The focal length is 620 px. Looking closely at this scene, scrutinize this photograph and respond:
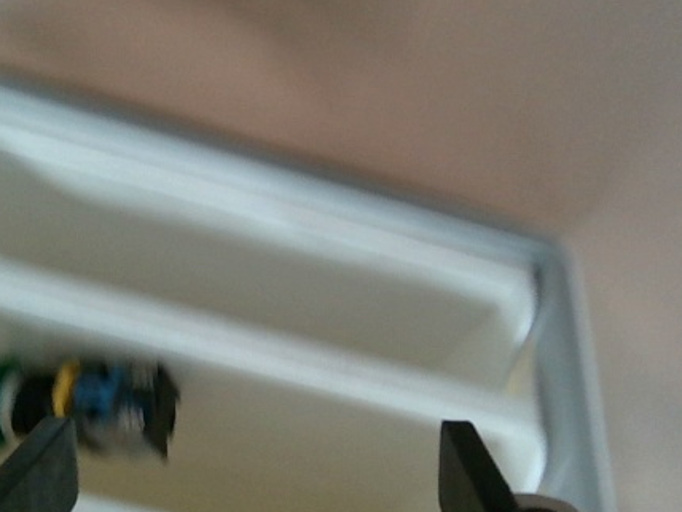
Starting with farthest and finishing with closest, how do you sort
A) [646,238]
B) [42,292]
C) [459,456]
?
[646,238] > [42,292] > [459,456]

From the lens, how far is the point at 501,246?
27.5cm

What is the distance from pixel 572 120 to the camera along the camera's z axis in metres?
0.230

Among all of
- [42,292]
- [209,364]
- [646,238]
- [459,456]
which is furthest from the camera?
[646,238]

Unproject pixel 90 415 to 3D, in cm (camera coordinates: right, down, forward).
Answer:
(-9.9, 6.3, 23.9)

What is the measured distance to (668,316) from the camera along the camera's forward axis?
0.317 m

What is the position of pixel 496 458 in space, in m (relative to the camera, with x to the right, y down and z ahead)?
(0.057, 0.075, 0.238)

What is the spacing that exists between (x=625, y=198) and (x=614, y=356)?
0.127 m

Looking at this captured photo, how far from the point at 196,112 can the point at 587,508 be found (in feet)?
0.683

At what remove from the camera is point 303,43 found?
0.217 metres

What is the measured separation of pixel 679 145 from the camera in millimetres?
233

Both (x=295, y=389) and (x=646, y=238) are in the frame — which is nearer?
(x=295, y=389)

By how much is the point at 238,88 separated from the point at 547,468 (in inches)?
7.29

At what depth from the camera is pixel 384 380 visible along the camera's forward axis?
0.734ft

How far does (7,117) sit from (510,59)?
198 millimetres

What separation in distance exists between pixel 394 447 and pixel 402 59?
158 millimetres

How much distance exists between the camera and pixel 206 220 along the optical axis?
0.269 m

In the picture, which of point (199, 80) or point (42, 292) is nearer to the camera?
point (42, 292)

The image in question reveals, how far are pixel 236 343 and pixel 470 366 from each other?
137mm

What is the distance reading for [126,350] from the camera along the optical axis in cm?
22.6

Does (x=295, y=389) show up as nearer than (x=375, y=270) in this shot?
Yes

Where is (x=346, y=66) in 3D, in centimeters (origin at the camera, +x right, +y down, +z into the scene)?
(0.2, -6.9, 22.3)

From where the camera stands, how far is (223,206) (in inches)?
10.19
